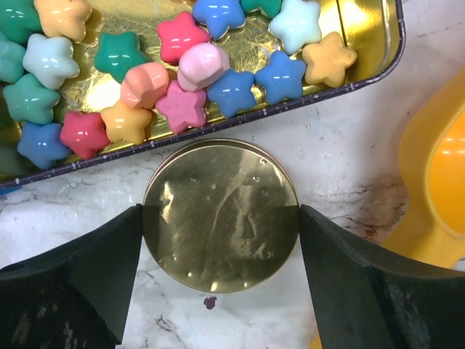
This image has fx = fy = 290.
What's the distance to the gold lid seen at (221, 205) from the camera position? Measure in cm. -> The gold lid seen at (221, 205) sits about 14.1 centimeters away.
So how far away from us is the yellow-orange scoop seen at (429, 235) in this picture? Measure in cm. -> About 12.0 centimeters.
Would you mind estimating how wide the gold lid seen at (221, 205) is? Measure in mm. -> Roughly 77 millimeters.
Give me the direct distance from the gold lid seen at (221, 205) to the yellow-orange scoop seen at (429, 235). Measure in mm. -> About 92 millimeters, straight-line.
